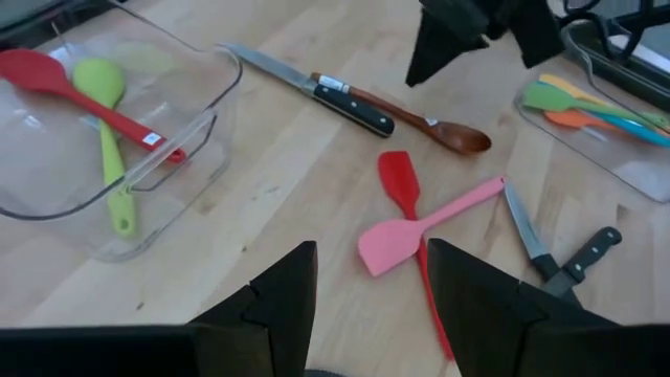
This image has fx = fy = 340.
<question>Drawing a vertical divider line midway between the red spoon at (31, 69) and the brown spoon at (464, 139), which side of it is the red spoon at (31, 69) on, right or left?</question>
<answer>left</answer>
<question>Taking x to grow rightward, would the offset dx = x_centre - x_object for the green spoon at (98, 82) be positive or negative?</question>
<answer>positive</answer>
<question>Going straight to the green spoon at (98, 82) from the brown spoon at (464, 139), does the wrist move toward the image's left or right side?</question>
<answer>left</answer>
